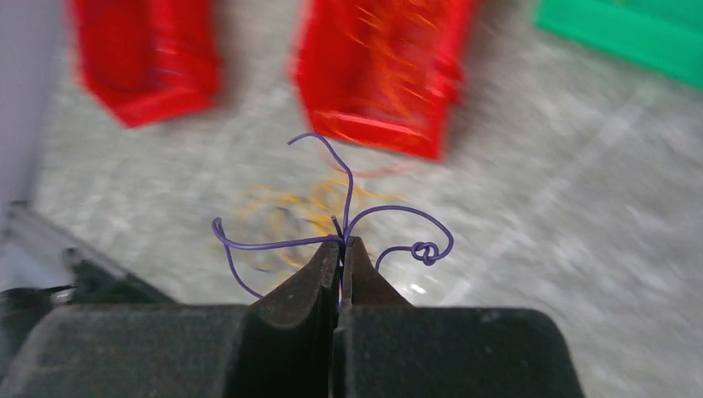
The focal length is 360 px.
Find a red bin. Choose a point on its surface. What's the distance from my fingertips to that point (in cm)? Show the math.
Where the fingertips would meet: at (344, 242), depth ≈ 14.9 cm
Red bin: at (376, 70), depth ≈ 32.2 cm
Ahead = object depth - fingertip depth = 32.2 - 14.9 = 17.3 cm
Right of the fingertips ≈ 2.3 cm
Down from the fingertips ≈ -13.3 cm
Straight-line distance = √(ahead² + right² + down²) = √(17.3² + 2.3² + (-13.3)²) = 21.9 cm
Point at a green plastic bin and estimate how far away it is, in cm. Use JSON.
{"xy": [647, 31], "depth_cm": 22.0}
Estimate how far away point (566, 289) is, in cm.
27.3
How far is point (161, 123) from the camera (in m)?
0.439
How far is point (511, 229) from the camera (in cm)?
28.8
